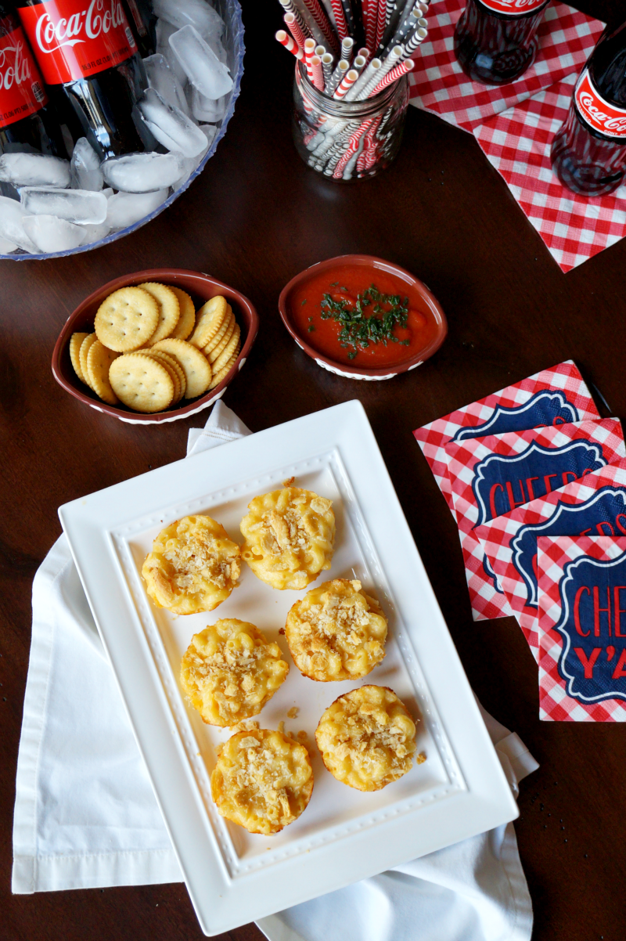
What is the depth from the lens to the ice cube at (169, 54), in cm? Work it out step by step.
Edge pixels: (167, 22), (182, 86)
Real span across the view ≈ 4.5 cm
Span in the image = √((182 - 167)² + (86 - 22)²) = 66 px
Focal length ≈ 1070 px
Distance from the camera = focal length · real span / span in the image = 1070 · 4.5 / 66 = 73.0 cm
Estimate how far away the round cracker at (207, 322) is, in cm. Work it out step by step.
Edge pixels: (223, 297), (193, 344)
Real span across the view ≈ 3.9 cm
Span in the image = √((223 - 193)² + (344 - 297)²) = 56 px
Distance from the camera = focal length · real span / span in the image = 1070 · 3.9 / 56 = 74.5 cm
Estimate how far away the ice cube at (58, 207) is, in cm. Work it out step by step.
Edge pixels: (21, 201), (107, 208)
Real span across the view ≈ 5.7 cm
Span in the image = √((107 - 21)² + (208 - 201)²) = 86 px
Distance from the camera = focal length · real span / span in the image = 1070 · 5.7 / 86 = 70.9 cm
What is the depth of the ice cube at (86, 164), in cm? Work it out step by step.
Edge pixels: (84, 136), (87, 190)
Real span across the view ≈ 3.6 cm
Span in the image = √((87 - 84)² + (190 - 136)²) = 54 px
Distance from the camera = focal length · real span / span in the image = 1070 · 3.6 / 54 = 71.3 cm
